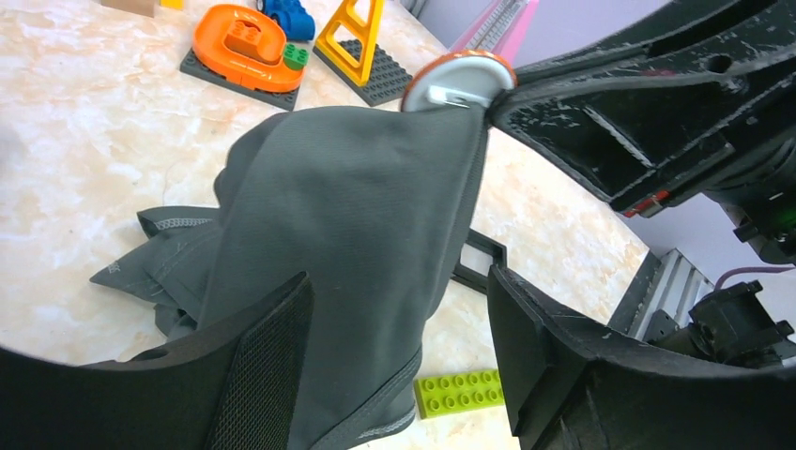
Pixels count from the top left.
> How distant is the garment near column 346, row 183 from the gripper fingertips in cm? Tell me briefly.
4.0cm from the fingertips.
